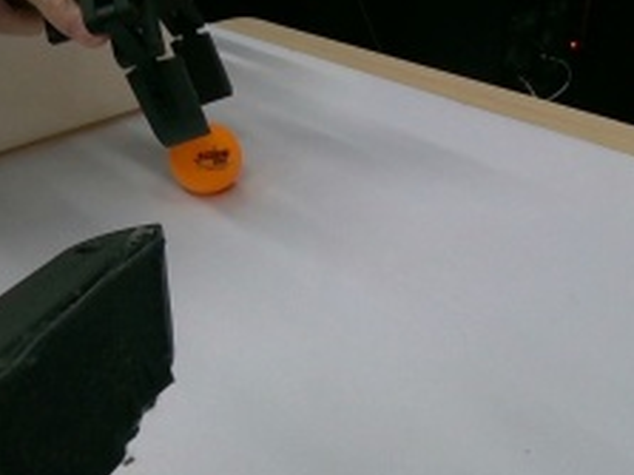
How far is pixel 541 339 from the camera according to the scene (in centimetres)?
25.5

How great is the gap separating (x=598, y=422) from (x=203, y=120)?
0.713 ft

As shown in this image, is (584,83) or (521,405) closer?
(521,405)

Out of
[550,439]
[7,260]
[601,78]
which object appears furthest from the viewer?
[601,78]

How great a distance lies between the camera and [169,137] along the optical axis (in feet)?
0.989

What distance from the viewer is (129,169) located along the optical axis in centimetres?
40.6

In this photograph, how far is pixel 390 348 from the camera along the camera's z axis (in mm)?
259

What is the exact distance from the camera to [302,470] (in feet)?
0.707

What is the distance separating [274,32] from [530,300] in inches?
19.34

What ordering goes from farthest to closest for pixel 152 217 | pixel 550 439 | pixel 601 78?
pixel 601 78
pixel 152 217
pixel 550 439

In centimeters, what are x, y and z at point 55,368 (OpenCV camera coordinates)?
(-2.5, 1.3, 6.6)

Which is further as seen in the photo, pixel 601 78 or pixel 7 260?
pixel 601 78

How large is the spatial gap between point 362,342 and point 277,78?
32.8 cm

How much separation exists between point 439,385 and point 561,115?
327mm

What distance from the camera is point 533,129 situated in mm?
423

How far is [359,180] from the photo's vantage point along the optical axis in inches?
14.88

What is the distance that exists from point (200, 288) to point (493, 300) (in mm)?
136

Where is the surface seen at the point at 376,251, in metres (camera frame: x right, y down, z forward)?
(0.031, 0.007, 0.316)

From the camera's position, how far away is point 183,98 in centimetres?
29.3

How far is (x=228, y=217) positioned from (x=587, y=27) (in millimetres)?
1624

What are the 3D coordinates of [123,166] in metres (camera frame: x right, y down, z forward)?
(-0.120, -0.045, 0.409)

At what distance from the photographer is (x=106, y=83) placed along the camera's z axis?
44.9cm
